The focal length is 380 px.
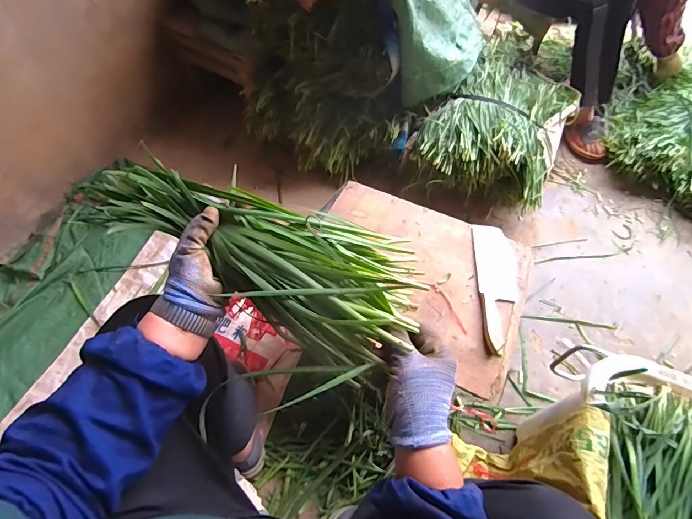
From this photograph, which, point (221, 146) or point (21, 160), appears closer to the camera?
point (21, 160)

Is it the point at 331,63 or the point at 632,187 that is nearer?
the point at 331,63

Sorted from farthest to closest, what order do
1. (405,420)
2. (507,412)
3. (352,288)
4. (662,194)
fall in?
1. (662,194)
2. (507,412)
3. (352,288)
4. (405,420)

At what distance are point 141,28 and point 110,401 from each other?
4.048 feet

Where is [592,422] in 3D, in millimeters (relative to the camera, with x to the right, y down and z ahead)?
(339, 224, 530)

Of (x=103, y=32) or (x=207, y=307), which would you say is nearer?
(x=207, y=307)

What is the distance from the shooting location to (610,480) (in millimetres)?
504

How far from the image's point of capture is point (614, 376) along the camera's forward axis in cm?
57.6

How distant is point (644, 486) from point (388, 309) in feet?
1.373

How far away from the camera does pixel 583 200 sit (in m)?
1.247

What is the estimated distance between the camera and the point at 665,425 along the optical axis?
0.524 m

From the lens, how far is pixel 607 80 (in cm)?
124.7

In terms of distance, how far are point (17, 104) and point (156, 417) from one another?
100.7 cm

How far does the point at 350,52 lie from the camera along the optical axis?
3.372 ft

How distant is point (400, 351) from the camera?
0.392 m

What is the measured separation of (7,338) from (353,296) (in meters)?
1.035

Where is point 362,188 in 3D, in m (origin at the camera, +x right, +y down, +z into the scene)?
(0.039, -0.169, 0.894)

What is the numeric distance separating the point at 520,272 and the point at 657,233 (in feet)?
2.402

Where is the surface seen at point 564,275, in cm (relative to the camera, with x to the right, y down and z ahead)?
(63.9, 4.6, 111.9)

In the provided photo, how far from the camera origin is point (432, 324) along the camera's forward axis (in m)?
0.712

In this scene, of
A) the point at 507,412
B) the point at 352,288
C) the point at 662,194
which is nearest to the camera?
the point at 352,288

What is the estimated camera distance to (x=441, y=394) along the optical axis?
37.1 centimetres

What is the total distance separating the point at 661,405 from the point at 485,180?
27.31 inches
